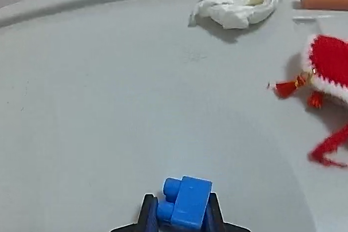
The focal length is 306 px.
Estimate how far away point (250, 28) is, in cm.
17.5
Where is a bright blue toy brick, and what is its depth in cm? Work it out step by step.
Position in the image: (184, 202)
Edges: (176, 228), (189, 176)
Size in pixels = √((189 − 176)² + (228 − 176)²) = 54 px
Real size ≈ 2.1 cm
Depth = focal length × real size ÷ size in pixels = 306 × 2.1 ÷ 54 = 11.9 cm
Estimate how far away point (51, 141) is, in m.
0.15
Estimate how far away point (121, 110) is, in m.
0.15
